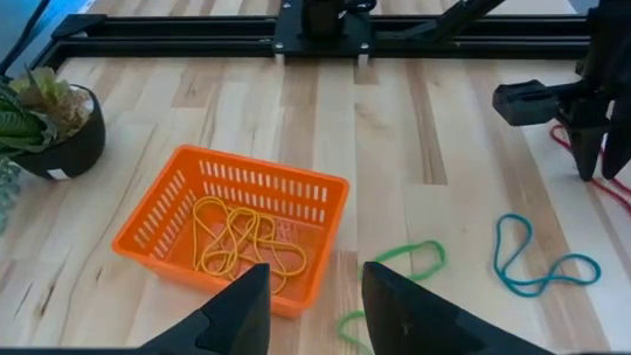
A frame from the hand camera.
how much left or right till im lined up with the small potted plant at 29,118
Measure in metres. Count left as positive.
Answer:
0.232
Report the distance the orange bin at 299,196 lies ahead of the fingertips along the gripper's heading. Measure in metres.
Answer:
0.214
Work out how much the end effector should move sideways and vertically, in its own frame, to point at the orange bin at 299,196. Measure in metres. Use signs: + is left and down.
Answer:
-0.001, 0.042
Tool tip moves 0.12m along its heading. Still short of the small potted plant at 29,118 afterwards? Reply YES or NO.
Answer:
YES
